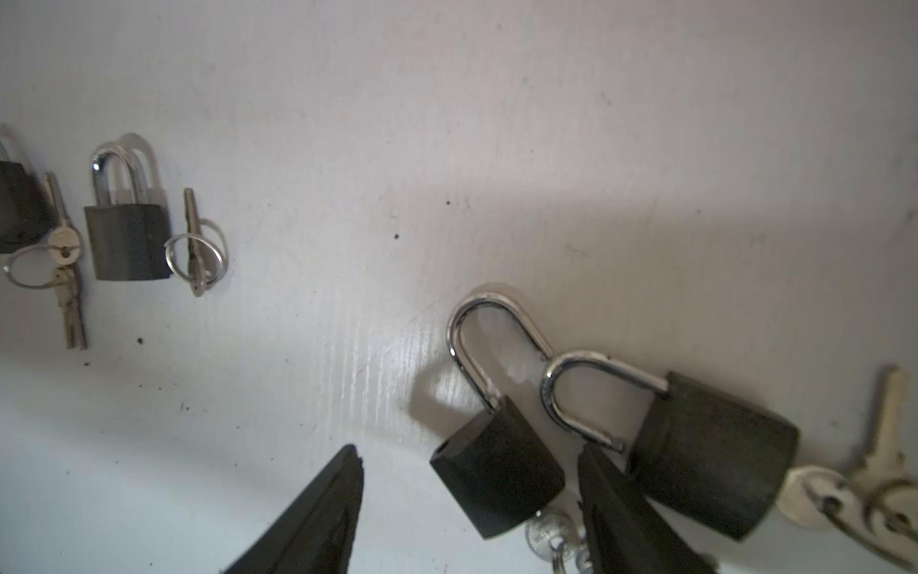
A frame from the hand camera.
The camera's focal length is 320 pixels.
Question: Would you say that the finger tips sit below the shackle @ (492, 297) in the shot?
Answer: Yes.

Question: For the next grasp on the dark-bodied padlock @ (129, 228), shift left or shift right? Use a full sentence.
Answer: The lateral correction needed for the dark-bodied padlock @ (129, 228) is to the left.

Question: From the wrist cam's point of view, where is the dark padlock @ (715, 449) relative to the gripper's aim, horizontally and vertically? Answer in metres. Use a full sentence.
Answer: The alignment correction needed for the dark padlock @ (715, 449) in the gripper frame is 0.062 m right and 0.016 m up.

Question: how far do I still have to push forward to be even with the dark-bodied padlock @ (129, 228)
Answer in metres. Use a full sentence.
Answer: Along the gripper's pointing direction, the dark-bodied padlock @ (129, 228) lies ahead of the fingertips by 0.059 m.

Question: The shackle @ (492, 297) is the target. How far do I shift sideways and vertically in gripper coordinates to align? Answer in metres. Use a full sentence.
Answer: In the gripper's own frame, pointing the fingers straight at the shackle @ (492, 297) calls for a shift of 0.008 m right and 0.038 m up.

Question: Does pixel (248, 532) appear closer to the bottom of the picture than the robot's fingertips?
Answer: Yes.

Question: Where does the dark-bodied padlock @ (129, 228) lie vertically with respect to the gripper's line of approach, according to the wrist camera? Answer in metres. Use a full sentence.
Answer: In the eye-in-hand camera, the up/down gap between the gripper's aim and the dark-bodied padlock @ (129, 228) is 0.048 m up.

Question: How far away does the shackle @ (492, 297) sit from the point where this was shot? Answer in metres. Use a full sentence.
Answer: The depth at the shackle @ (492, 297) is 0.099 m.

